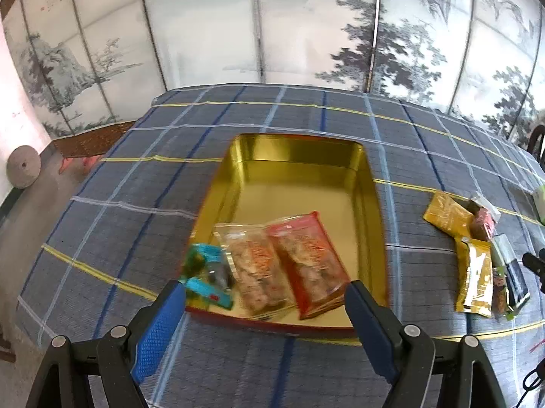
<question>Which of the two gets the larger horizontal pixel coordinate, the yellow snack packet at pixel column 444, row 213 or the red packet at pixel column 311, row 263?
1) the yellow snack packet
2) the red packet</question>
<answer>1)</answer>
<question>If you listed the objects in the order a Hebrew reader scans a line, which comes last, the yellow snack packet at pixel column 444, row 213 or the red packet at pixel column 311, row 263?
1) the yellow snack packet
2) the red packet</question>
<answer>2)</answer>
